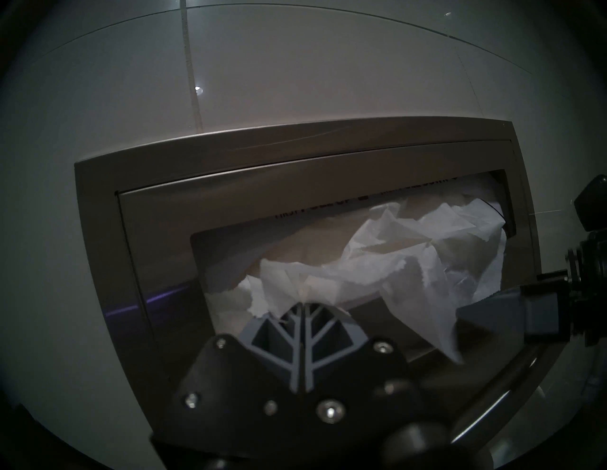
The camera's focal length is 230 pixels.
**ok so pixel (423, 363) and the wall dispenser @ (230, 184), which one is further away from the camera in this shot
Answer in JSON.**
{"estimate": "pixel (423, 363)"}

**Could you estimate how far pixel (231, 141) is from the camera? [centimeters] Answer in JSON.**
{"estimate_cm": 14.0}

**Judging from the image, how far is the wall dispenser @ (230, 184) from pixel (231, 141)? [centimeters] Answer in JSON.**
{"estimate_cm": 2.8}

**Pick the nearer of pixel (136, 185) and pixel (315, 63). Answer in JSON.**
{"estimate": "pixel (136, 185)"}

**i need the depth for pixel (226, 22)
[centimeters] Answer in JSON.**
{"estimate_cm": 14.8}

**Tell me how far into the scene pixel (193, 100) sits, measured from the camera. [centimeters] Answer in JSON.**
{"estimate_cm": 14.0}

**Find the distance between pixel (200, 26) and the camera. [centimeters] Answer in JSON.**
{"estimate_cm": 14.2}

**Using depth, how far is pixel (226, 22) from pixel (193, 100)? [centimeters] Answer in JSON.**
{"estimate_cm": 7.7}

